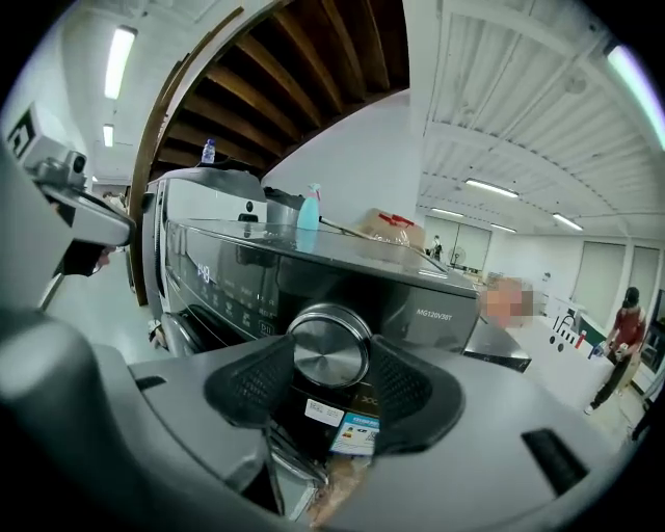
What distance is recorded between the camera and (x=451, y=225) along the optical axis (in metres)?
4.896

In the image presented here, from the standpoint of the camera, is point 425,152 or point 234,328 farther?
point 425,152

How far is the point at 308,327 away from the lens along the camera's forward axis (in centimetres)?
10.2

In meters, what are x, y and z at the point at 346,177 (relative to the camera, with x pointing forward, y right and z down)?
(1.526, 0.148, -0.884)

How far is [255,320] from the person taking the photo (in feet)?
0.453

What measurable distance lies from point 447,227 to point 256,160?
614.5cm

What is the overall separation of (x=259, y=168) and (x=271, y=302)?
2.097 meters

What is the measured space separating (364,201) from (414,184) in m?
0.811

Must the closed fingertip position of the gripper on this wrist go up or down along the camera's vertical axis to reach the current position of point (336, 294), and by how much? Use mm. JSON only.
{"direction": "up", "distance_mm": 29}

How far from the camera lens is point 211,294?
16.2cm

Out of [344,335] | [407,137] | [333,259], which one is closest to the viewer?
[344,335]

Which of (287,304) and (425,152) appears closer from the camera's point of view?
(287,304)

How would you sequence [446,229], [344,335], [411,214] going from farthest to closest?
[446,229]
[411,214]
[344,335]

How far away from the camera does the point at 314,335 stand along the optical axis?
10.1 cm

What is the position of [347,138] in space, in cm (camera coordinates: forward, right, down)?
(140.6, 16.0, -129.5)

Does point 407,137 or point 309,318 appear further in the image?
point 407,137

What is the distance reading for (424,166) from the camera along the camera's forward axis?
9.467 ft

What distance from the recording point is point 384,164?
1.429m

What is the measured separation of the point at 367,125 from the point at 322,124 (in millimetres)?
478

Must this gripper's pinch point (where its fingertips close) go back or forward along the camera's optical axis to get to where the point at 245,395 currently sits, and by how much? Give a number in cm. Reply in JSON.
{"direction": "back", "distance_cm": 5.4}

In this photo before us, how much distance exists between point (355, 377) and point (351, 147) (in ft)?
6.085

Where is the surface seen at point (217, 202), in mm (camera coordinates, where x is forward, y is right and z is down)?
(530, -462, -240)

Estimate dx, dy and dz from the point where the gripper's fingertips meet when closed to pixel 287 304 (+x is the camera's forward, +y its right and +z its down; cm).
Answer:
(1.8, -3.0, -1.7)

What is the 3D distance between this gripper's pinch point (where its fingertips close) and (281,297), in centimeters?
4.7

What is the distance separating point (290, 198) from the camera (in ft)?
3.988

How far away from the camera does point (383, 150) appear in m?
1.381

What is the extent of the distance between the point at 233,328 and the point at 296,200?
126.5 centimetres
